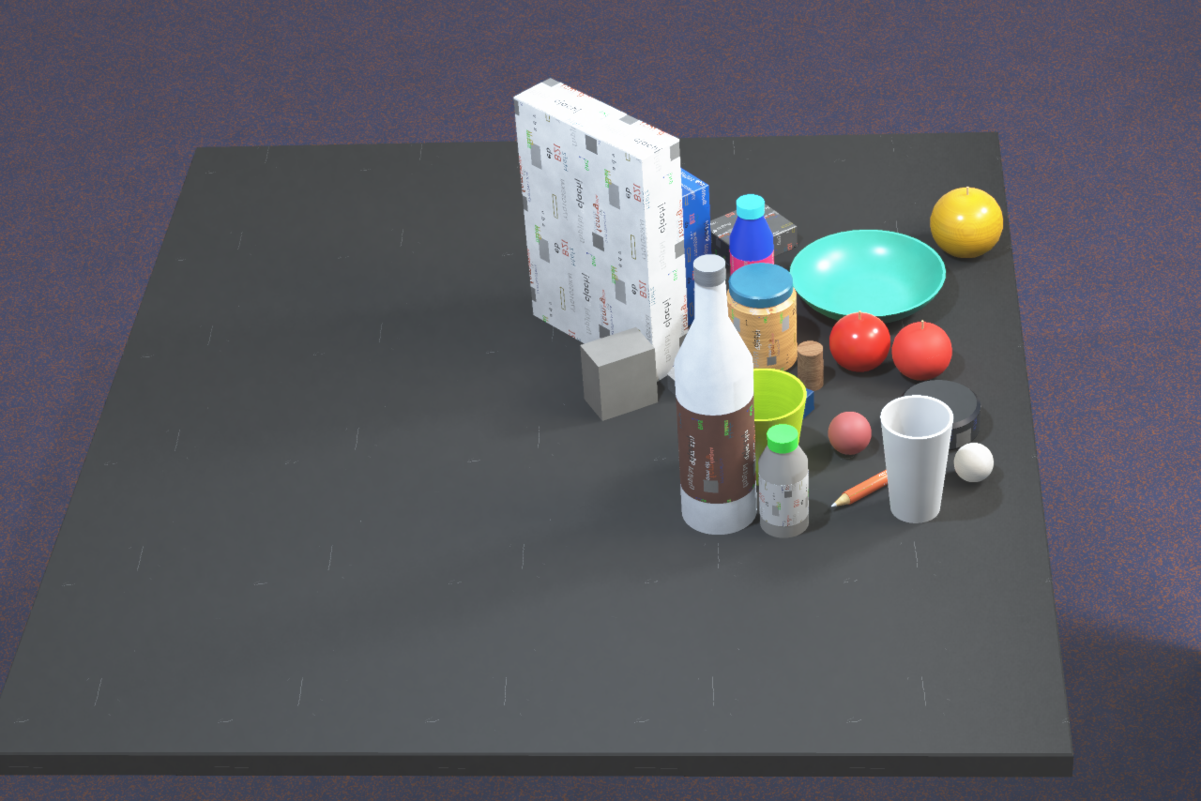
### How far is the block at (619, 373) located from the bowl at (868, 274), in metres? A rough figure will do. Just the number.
0.4

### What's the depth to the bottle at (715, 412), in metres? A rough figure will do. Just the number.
2.5

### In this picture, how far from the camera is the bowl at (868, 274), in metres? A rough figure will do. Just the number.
2.9

